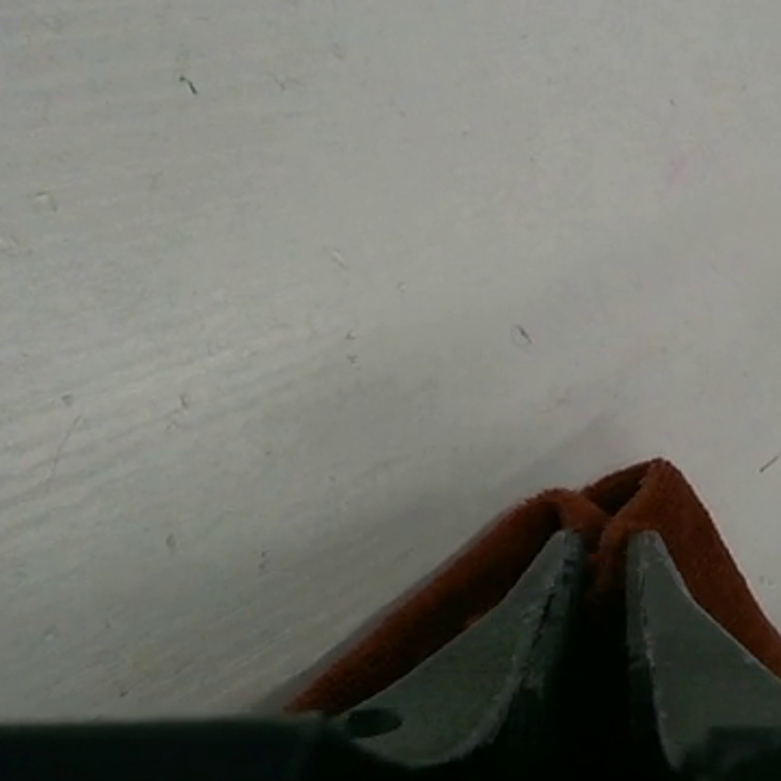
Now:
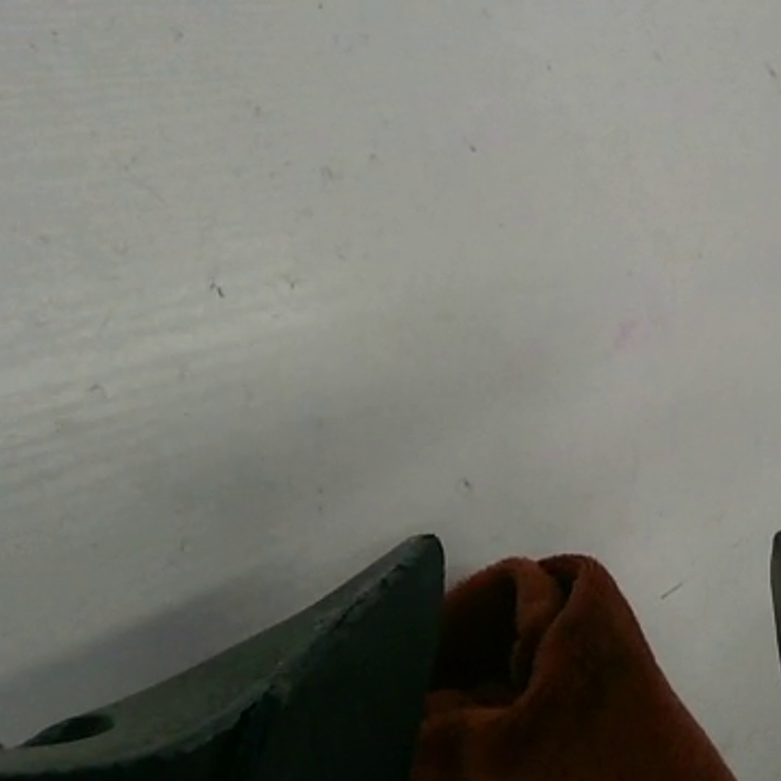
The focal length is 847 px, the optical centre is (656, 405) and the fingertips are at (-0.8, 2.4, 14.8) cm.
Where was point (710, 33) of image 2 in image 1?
out of view
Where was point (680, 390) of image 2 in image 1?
[745, 235]
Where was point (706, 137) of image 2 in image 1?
out of view
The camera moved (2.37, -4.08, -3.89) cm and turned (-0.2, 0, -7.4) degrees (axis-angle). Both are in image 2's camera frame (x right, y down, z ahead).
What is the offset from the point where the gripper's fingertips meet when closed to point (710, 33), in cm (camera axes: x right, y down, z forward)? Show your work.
In image 1: out of view, so can't triangulate
Depth by eye ≈ 31.2 cm
Right of the camera = (x − centre x) × depth ÷ focal length = (710 − 656) × 31.2 ÷ 847 = 2.0 cm
Down from the camera = (y − centre y) × depth ÷ focal length = (33 − 405) × 31.2 ÷ 847 = -13.7 cm
Offset = (right, down, depth) − fingertips = (2.0, -13.7, 31.2) − (-0.8, 2.4, 14.8) = (2.8, -16.1, 16.4) cm
If I closed now, would that point be between the fingertips? no
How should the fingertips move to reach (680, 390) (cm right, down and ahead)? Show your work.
In image 1: (745, 235)
Lens distortion: small
With the camera's turn undone = (745, 235) rotated by (0.2, 0, 7.4) degrees = (766, 245)
Shift in y = 245 − 390 = -145 px
Pixels from centre = 245 − 405 = -160 px
Depth = (focal length × move down − pixels from centre × move ahead) ÷ shift = (847 × (-4.08) − (-160) × (-3.89)) ÷ (-145) = (-3455.76 − 622.4) ÷ (-145) = -4078.16 ÷ (-145) = 28.1 cm
Right of the camera = (x − centre x) × depth ÷ focal length = (680 − 656) × 28.1 ÷ 847 = 0.8 cm
Down from the camera = (y − centre y) × depth ÷ focal length = (390 − 405) × 28.1 ÷ 847 = -0.5 cm
Offset = (right, down, depth) − fingertips = (0.8, -0.5, 28.1) − (-0.8, 2.4, 14.8) = (1.6, -2.9, 13.3) cm
If I closed now, would that point be between the fingertips? no
